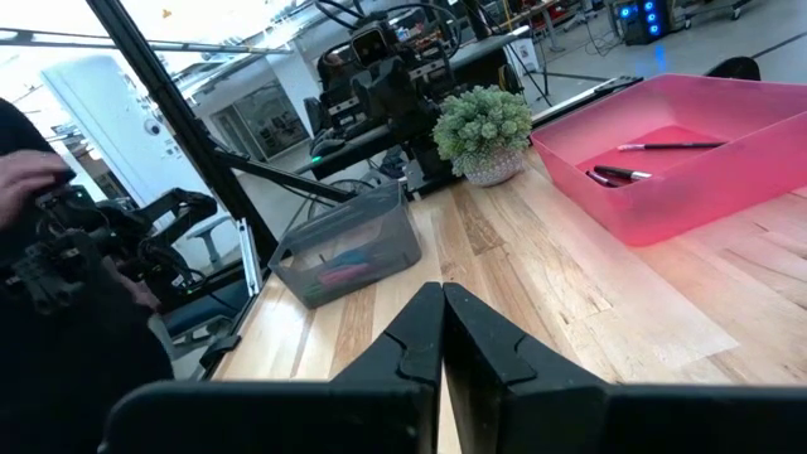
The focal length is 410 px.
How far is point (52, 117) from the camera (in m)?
3.579
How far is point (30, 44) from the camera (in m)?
3.425
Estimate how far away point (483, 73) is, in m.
1.226
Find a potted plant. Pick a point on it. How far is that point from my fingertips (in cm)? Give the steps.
Where the fingertips would meet: pixel (444, 300), depth ~ 10.9 cm
Potted plant: pixel (483, 126), depth ~ 56.5 cm
Ahead = object depth - fingertip depth = 56.5 - 10.9 = 45.6 cm
Right of the fingertips ~ 9.8 cm
Down from the fingertips ~ -16.0 cm
Total distance = sqrt(ahead**2 + right**2 + down**2) = sqrt(45.6**2 + 9.8**2 + (-16.0)**2) = 49.3 cm
